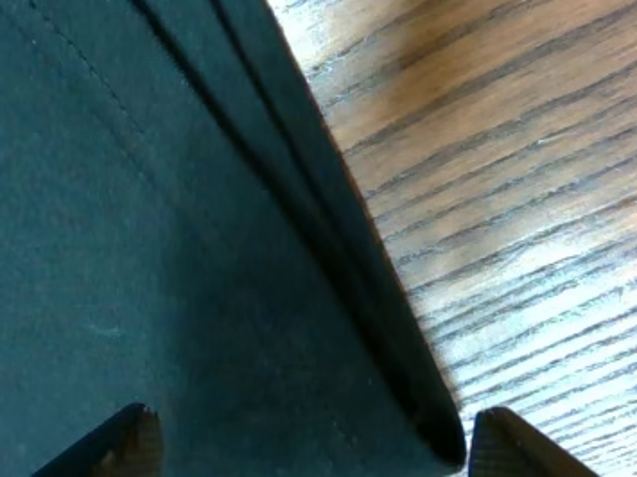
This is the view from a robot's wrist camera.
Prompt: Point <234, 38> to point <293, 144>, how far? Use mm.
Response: 21 mm

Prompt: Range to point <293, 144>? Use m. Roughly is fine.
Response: 0.11 m

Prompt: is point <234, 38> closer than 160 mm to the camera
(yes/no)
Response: yes

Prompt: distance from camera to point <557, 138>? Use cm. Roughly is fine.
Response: 10 cm

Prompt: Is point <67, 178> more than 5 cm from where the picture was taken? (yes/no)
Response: yes

